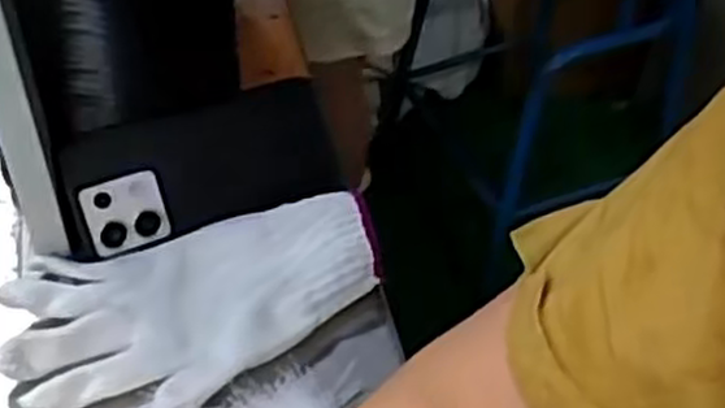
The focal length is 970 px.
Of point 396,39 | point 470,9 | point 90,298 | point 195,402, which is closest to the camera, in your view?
point 195,402

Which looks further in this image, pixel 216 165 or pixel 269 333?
pixel 216 165

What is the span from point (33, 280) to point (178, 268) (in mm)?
81

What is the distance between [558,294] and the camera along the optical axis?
33.3 cm

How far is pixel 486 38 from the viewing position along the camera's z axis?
1679mm

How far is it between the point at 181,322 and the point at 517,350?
0.262 meters

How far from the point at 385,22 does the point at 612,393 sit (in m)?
0.948

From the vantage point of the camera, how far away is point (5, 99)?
511 mm

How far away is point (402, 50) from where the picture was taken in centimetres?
124.7

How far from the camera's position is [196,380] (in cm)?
51.5

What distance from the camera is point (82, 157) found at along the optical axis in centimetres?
57.3

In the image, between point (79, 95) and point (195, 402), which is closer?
point (195, 402)

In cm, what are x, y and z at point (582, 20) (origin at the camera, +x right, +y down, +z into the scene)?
(28.4, -23.7, 125.0)

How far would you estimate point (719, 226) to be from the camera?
10.32 inches

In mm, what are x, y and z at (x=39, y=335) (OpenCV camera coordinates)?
(-172, 71, 528)

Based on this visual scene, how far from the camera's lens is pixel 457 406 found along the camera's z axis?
14.54 inches

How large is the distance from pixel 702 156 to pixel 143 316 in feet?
1.166

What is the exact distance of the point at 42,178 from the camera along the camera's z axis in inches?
21.81

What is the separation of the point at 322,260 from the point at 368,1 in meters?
0.685

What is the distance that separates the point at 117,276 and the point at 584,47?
0.814 meters

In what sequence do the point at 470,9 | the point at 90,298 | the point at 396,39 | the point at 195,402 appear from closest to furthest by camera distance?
the point at 195,402 < the point at 90,298 < the point at 396,39 < the point at 470,9

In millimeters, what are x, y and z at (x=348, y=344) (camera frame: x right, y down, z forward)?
(-8, 84, 582)
